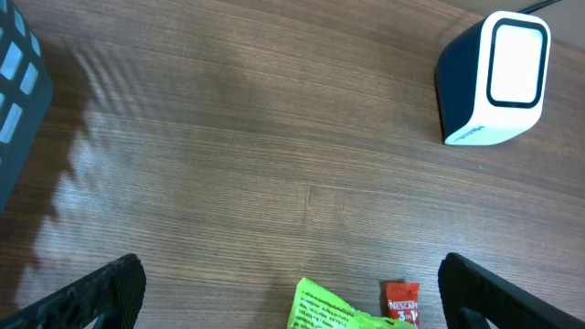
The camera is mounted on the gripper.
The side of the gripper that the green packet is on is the right.
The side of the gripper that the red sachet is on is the right.
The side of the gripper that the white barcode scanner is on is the right.
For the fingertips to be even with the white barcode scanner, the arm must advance 23.1 centimetres.
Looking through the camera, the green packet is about 24.6 centimetres away.
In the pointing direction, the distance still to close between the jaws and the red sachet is 13.5 centimetres.
